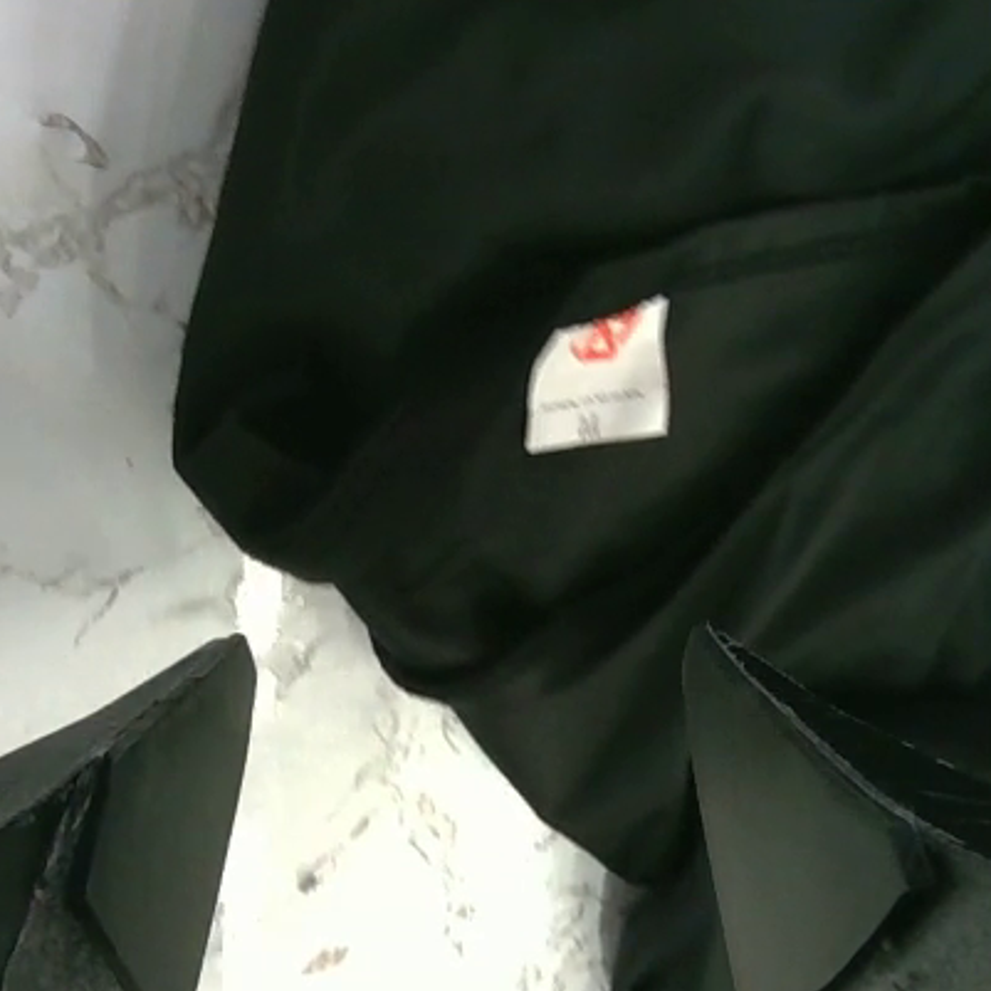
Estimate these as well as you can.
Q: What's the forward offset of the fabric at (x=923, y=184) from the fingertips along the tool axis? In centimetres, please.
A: Approx. 10.6 centimetres.
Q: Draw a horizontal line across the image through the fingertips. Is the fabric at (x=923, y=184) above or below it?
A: The fabric at (x=923, y=184) appears above the fingertips in the image.
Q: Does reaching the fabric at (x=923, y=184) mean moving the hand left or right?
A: The answer is right.
